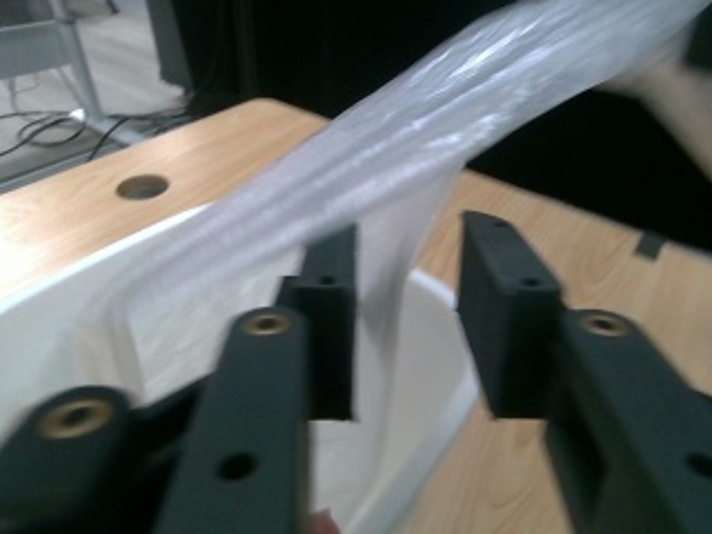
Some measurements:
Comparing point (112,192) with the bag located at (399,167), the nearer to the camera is the bag located at (399,167).
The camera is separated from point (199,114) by 1.909 m.
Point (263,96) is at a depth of 1.587 m.
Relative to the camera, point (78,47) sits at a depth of 1.714 m.
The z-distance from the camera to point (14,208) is 0.453 m.
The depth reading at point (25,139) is 1.816 m.
